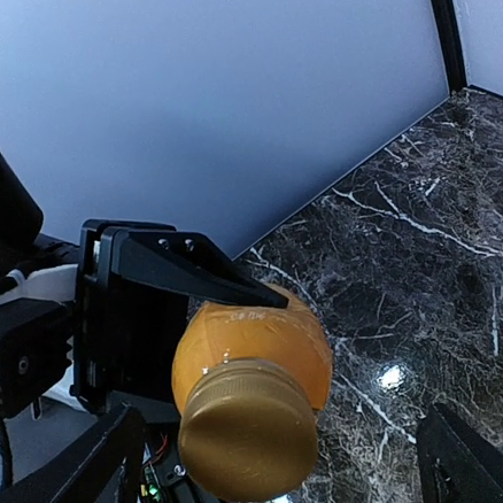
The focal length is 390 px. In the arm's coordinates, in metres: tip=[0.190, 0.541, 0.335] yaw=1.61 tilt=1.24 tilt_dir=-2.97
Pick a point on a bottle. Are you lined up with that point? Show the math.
Bottle: pixel (252, 370)
Spot straight below the gripper: (283, 428)
Offset right in the image ≈ -0.009 m
Offset up in the image ≈ 0.018 m
Image right, in the arm's axes = (cos(yaw), sin(yaw)) = (cos(1.61), sin(1.61)) = (-0.039, 0.999)
Image up, in the arm's axes = (-sin(yaw), cos(yaw)) = (-0.999, -0.039)
Move = offset right * image right + offset up * image up = -0.009 * (-0.039, 0.999) + 0.018 * (-0.999, -0.039) = (-0.018, -0.010) m
New position = tip + move = (0.190, 0.541) + (-0.018, -0.010) = (0.172, 0.531) m
Distance to move = sqrt((-0.018)^2 + (-0.010)^2) = 0.021 m
Lined up (within 0.02 m)? 0.021 >= 0.02, so no
